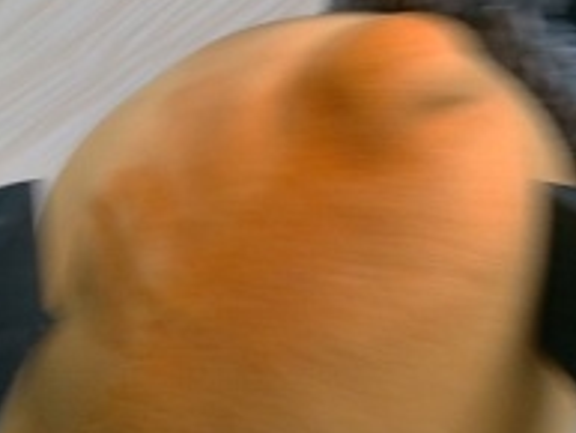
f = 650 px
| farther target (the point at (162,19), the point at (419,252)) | The point at (162,19). |
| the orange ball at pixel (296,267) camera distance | 7.9 cm. |
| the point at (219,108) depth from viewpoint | 8.8 cm. |
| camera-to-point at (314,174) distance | 8.2 cm. |
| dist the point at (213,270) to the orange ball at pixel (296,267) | 1.0 cm. |
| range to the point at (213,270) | 8.0 cm. |
